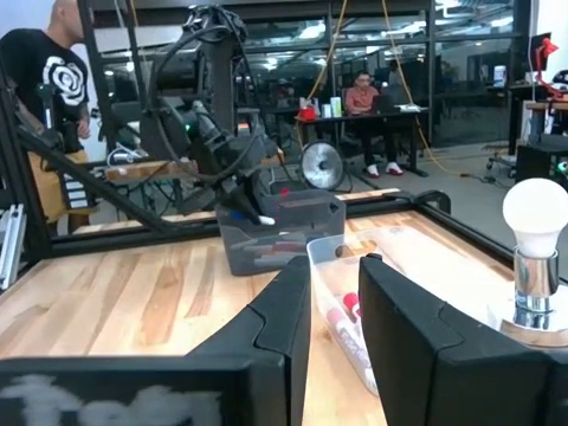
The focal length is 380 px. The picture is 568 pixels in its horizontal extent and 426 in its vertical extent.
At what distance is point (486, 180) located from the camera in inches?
148.12

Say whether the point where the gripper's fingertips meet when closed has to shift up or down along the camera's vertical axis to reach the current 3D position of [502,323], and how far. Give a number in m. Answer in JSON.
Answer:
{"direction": "down", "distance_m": 0.097}

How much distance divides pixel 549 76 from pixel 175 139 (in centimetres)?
404.0

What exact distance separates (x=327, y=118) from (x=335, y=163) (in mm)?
437

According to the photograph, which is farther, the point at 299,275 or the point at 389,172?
the point at 389,172

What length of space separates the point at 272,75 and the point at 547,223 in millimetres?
3842

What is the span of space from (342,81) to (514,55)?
180.9 centimetres

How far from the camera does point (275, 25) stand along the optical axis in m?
3.797

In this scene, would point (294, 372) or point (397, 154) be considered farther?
point (397, 154)

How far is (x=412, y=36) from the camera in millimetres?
3973

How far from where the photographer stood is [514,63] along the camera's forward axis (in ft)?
12.582

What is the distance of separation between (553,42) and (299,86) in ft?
7.810

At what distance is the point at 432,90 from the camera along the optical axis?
4.144m

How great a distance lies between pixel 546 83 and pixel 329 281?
374.9 centimetres

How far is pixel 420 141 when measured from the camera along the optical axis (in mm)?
4275

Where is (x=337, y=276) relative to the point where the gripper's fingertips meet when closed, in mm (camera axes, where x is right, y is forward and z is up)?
(60, 433, -71)

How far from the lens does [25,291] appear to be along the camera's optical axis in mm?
597

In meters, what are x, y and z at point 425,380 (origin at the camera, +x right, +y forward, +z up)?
(0.024, 0.063, -0.028)

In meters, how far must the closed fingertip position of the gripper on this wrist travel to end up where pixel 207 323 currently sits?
0.388

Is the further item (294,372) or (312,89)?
(312,89)

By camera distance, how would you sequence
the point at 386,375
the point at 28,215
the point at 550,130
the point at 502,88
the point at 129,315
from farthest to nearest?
the point at 502,88, the point at 550,130, the point at 28,215, the point at 129,315, the point at 386,375

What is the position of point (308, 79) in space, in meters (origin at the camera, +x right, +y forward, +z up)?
(0.251, 3.901, 1.356)

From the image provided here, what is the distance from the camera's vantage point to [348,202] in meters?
0.835

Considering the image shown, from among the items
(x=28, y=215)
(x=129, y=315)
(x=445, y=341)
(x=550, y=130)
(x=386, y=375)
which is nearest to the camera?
(x=445, y=341)

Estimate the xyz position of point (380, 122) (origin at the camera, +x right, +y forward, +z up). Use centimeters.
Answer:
(100.1, 392.7, 93.7)

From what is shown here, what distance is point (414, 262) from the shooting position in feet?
1.837

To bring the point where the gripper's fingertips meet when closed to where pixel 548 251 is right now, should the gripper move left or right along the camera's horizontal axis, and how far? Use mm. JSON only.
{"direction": "right", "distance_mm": 239}
